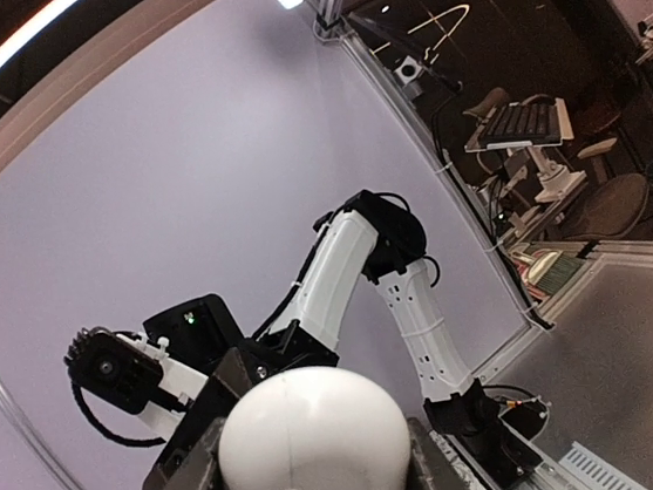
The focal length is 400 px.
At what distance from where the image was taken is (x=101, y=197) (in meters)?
0.675

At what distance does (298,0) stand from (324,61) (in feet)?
0.606

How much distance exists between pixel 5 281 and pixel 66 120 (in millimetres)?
366

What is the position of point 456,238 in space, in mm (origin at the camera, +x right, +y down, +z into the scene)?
(250, -12, 743)

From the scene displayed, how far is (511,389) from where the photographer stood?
0.630 meters

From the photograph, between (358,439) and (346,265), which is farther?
(346,265)

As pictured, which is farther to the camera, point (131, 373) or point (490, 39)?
point (490, 39)

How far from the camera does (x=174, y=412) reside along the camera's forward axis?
0.737ft

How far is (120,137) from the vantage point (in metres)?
0.676

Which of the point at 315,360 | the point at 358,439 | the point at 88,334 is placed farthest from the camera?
the point at 315,360

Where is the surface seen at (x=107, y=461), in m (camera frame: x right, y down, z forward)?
(-0.465, 0.469, 0.684)

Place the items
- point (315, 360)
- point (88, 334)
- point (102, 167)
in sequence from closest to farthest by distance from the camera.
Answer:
point (88, 334), point (315, 360), point (102, 167)

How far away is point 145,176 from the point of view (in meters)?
0.683

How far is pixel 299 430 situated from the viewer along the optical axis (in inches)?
2.55

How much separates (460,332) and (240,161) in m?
0.534

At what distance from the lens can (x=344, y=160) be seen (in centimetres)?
71.8

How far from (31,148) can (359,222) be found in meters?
0.698

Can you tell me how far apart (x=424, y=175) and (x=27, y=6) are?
225.4 cm

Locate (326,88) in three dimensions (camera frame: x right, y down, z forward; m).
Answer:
(0.001, -0.293, 0.711)

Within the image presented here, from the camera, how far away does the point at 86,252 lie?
674 mm

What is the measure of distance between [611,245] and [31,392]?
1.348m

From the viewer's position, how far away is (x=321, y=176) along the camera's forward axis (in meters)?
0.715

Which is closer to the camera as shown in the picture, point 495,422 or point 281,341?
point 281,341
